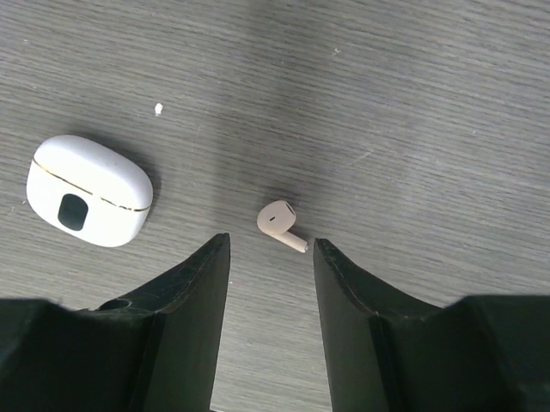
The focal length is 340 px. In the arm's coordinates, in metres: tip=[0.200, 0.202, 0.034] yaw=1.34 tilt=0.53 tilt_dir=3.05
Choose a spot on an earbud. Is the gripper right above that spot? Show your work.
Earbud: pixel (278, 216)
Going straight down, the gripper lands at: (272, 233)
Gap right in the image ≈ 0.002 m
Gap up in the image ≈ 0.009 m
Image right, in the arm's axes = (cos(yaw), sin(yaw)) = (cos(1.34), sin(1.34)) = (0.229, 0.973)
Image up, in the arm's axes = (-sin(yaw), cos(yaw)) = (-0.973, 0.229)
Move = gap right · image right + gap up · image up = 0.002 · (0.229, 0.973) + 0.009 · (-0.973, 0.229) = (-0.008, 0.004) m
Goal = tip + move = (0.200, 0.202) + (-0.008, 0.004) = (0.192, 0.206) m
Length of the move = √((-0.008)² + 0.004²) = 0.009 m
Lined up (within 0.02 m)? 0.009 < 0.02, so yes
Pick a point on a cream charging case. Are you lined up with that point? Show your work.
Cream charging case: pixel (87, 189)
Going straight down, the gripper lands at: (272, 233)
Gap right in the image ≈ -0.078 m
Gap up in the image ≈ 0.026 m
Image right, in the arm's axes = (cos(yaw), sin(yaw)) = (cos(1.34), sin(1.34)) = (0.229, 0.973)
Image up, in the arm's axes = (-sin(yaw), cos(yaw)) = (-0.973, 0.229)
Move = gap right · image right + gap up · image up = -0.078 · (0.229, 0.973) + 0.026 · (-0.973, 0.229) = (-0.043, -0.070) m
Goal = tip + move = (0.200, 0.202) + (-0.043, -0.070) = (0.157, 0.132) m
Length of the move = √((-0.043)² + (-0.070)²) = 0.082 m
Lined up (within 0.02 m)? 0.082 ≥ 0.02, so no
